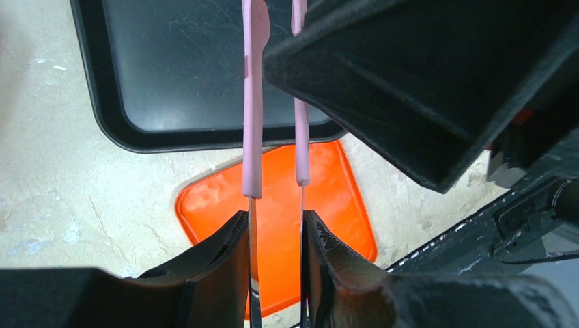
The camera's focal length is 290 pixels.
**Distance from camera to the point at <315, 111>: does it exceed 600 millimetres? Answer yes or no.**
no

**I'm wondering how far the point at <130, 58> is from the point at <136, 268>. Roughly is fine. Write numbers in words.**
two hundred seventeen millimetres

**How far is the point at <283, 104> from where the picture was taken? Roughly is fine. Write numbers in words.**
two hundred ninety-seven millimetres

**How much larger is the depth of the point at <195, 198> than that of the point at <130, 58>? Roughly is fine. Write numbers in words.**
forty-four millimetres

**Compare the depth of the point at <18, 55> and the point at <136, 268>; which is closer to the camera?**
the point at <18, 55>

